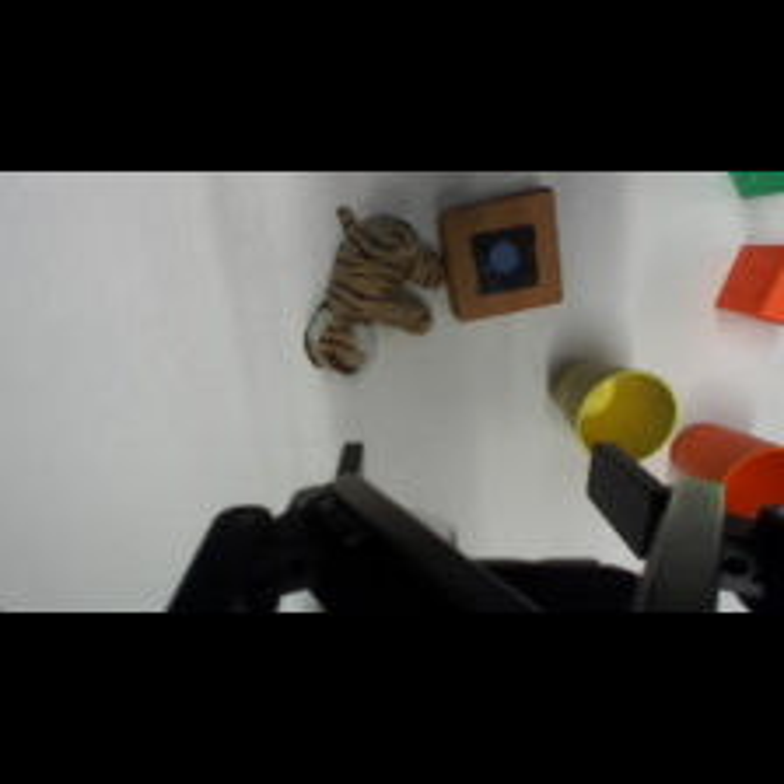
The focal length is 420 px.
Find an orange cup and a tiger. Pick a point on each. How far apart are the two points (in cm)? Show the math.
Orange cup: at (726, 463), depth ~ 35.8 cm
Tiger: at (372, 292), depth ~ 32.8 cm
Difference in the image plane ~ 32.8 cm
Depth difference = 35.8 - 32.8 = 3.0 cm
Distance = sqrt(difference in the image plane**2 + depth difference**2) = sqrt(32.8**2 + 3.0**2) = 32.9 cm
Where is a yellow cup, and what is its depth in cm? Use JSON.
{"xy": [621, 407], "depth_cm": 39.1}
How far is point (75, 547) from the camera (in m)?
0.457
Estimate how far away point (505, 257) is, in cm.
34.0
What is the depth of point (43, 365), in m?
0.401
